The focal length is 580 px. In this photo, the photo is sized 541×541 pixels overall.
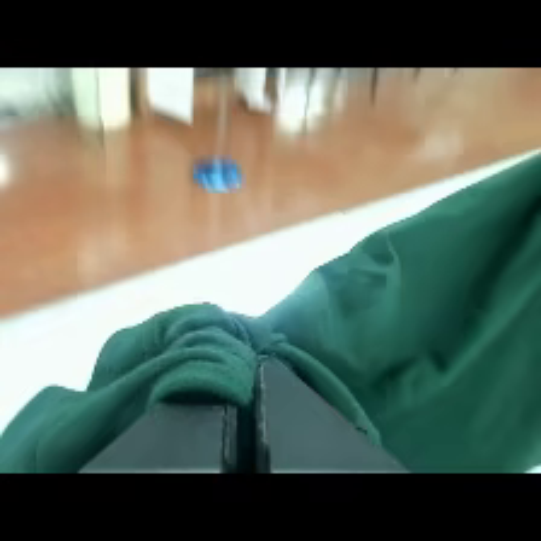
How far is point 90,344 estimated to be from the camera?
84.2 centimetres

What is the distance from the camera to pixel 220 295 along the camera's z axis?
3.086 feet

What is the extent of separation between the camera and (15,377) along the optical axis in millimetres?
787

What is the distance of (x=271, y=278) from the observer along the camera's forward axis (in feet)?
3.235

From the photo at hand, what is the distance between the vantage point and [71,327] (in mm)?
858

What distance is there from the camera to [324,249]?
1057mm

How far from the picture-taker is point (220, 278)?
0.969 metres

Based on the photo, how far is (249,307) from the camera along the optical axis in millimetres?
928

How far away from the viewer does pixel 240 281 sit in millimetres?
970
